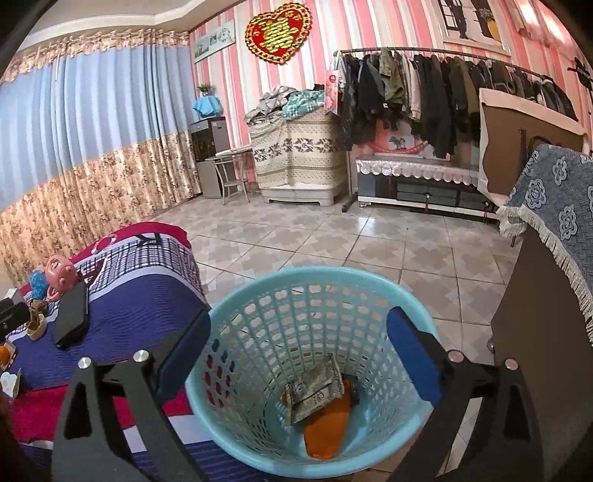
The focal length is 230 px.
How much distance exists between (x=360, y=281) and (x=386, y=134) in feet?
6.35

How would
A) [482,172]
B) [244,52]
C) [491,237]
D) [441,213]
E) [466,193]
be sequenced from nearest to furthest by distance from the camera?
1. [482,172]
2. [491,237]
3. [466,193]
4. [441,213]
5. [244,52]

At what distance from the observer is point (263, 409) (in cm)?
30.0

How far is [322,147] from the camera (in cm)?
169.6

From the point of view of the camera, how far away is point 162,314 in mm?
243

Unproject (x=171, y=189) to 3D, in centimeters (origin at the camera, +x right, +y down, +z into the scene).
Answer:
(-158.9, -68.1, 251.7)

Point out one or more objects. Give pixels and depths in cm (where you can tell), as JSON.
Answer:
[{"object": "blue fringed cloth", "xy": [556, 222]}, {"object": "crumpled printed packet", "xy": [315, 389], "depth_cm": 30.6}, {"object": "turquoise basket", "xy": [322, 370], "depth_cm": 32.9}, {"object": "tiled floor", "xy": [333, 237], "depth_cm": 144.2}, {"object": "orange wrapper", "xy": [326, 430], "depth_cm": 25.0}]

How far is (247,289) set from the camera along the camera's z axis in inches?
10.88

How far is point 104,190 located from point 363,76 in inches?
104.92

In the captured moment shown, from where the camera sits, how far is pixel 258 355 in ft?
0.99

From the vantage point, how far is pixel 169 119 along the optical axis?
2.22 metres

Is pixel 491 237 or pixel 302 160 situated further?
pixel 302 160

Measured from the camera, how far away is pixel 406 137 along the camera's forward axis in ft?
5.56

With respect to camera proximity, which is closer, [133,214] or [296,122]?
[296,122]

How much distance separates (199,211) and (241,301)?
2314 millimetres

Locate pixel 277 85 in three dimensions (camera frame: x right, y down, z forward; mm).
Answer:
(-211, -1668, 1996)

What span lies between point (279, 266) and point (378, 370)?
37.81 inches

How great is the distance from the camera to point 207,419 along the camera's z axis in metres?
0.13
